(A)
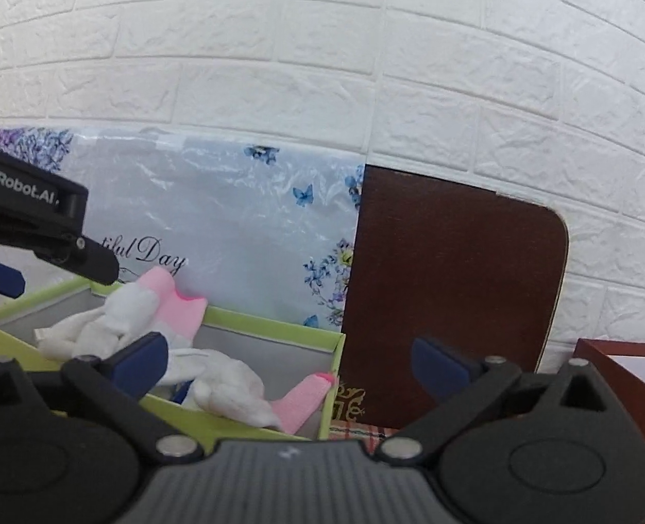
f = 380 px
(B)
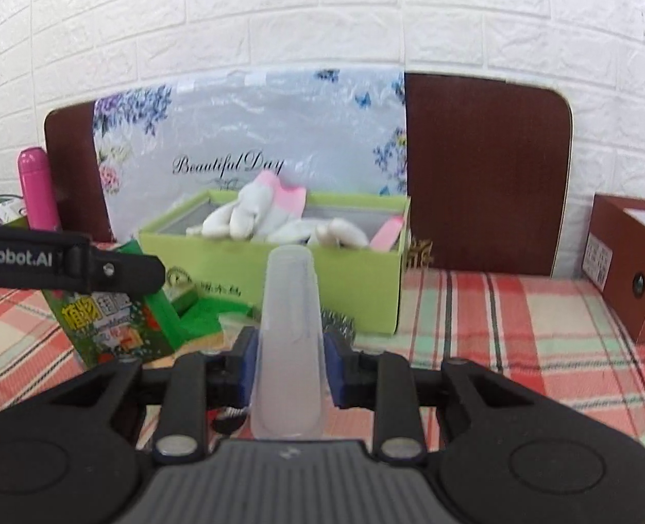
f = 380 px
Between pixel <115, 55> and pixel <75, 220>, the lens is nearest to pixel <115, 55>.
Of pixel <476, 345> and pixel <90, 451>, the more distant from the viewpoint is pixel <476, 345>.
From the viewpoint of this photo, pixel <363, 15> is 398 mm away.
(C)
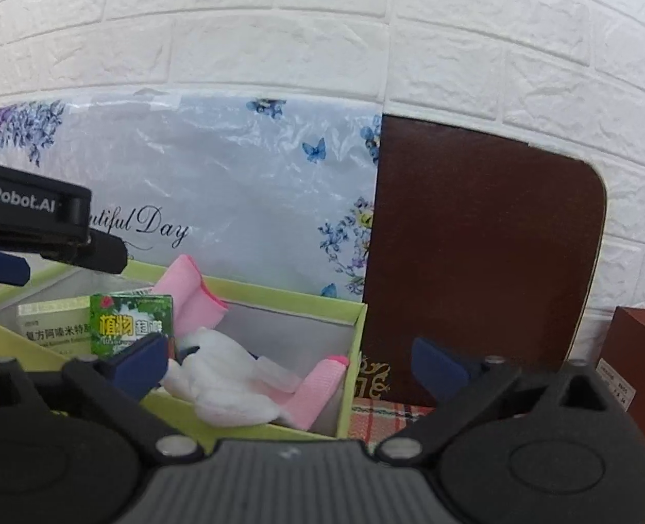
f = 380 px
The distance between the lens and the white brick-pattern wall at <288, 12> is 282 mm.
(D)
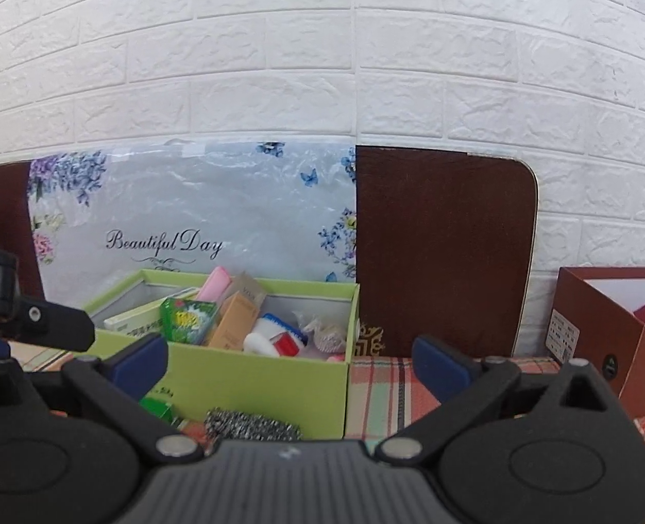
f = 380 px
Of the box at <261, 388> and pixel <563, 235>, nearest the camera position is the box at <261, 388>.
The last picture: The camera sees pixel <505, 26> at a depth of 353 mm.
